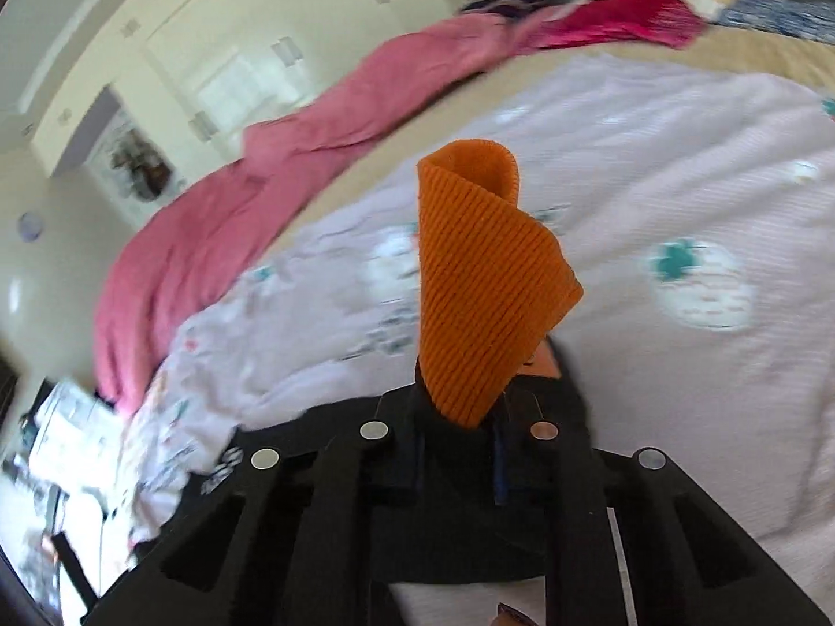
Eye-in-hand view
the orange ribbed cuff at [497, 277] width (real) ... 4.1 cm
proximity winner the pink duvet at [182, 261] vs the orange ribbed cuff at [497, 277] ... the orange ribbed cuff
